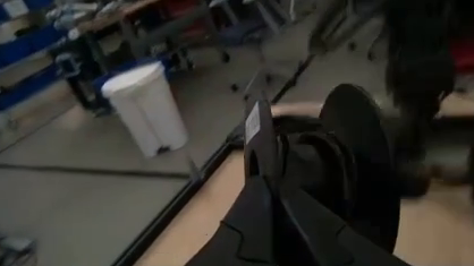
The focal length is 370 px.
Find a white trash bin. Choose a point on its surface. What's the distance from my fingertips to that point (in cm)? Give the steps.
Where the fingertips would meet: pixel (279, 198), depth ≈ 11.0 cm
White trash bin: pixel (136, 91), depth ≈ 249.9 cm
Ahead = object depth − fingertip depth = 249.9 − 11.0 = 238.9 cm
Right of the fingertips ≈ -75.5 cm
Down from the fingertips ≈ -31.4 cm
Straight-line distance = √(ahead² + right² + down²) = √(238.9² + (-75.5)² + (-31.4)²) = 252.5 cm
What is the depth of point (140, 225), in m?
2.050
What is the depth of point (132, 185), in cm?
250.0
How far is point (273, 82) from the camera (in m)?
3.218
